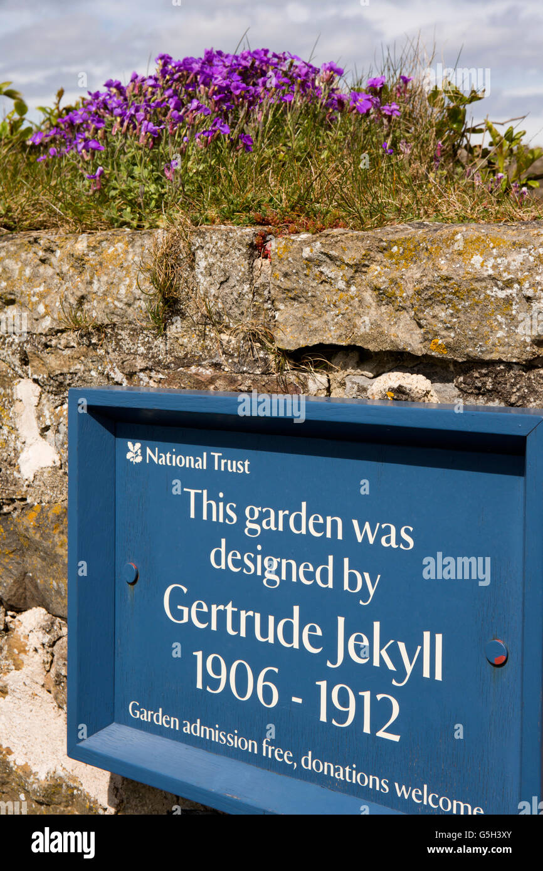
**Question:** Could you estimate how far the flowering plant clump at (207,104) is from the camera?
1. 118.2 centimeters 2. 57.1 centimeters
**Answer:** 1

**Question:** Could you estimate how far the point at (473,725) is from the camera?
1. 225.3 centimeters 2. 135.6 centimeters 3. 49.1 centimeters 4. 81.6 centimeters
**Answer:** 4

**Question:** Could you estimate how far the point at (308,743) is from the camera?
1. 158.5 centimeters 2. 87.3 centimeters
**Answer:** 2

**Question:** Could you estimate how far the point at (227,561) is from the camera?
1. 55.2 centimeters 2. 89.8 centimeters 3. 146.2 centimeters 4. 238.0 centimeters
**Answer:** 2

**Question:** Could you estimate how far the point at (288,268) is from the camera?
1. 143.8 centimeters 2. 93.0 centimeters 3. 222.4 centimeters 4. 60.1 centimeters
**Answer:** 2

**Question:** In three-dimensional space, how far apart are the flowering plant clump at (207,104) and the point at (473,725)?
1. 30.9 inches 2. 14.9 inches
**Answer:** 1

